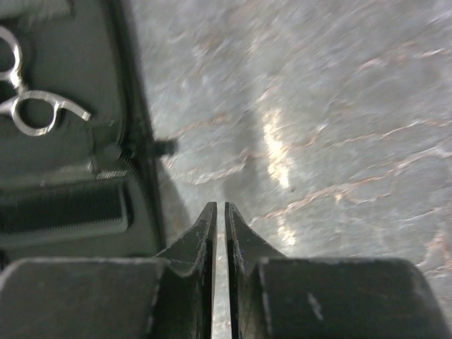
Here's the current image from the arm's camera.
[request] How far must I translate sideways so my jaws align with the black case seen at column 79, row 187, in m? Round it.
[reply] left: 0.08 m
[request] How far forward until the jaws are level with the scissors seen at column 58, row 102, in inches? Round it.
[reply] 2 in
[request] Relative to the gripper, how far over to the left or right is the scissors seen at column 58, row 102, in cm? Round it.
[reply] left: 9 cm
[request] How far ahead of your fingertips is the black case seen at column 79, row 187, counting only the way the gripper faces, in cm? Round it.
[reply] 2 cm
